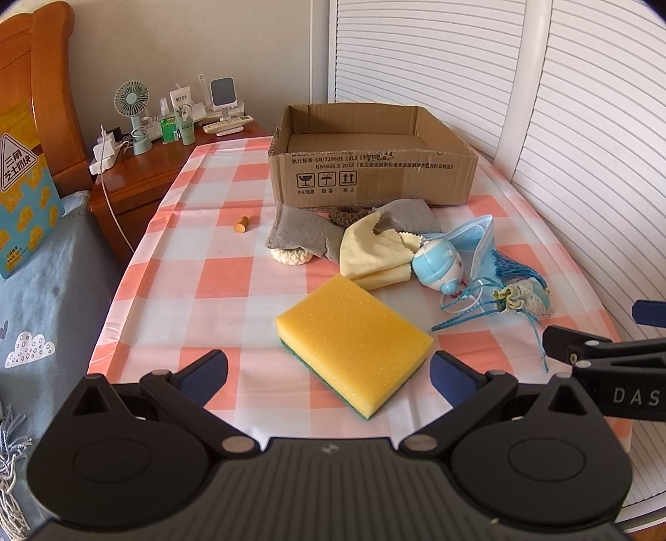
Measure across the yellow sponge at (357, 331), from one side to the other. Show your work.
True size ≈ 7.1 cm
Edge pixels: (317, 374), (383, 304)
Size in pixels = √((383 − 317)² + (374 − 304)²) = 96 px
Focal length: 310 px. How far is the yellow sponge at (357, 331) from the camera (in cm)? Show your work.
Depth = focal length × true size ÷ size in pixels = 310 × 7.1 ÷ 96 = 22.9 cm
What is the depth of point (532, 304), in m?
0.238
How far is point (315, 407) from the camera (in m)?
0.208
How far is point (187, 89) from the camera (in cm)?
59.5
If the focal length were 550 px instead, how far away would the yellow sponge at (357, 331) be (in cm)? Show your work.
Depth = focal length × true size ÷ size in pixels = 550 × 7.1 ÷ 96 = 40.7 cm
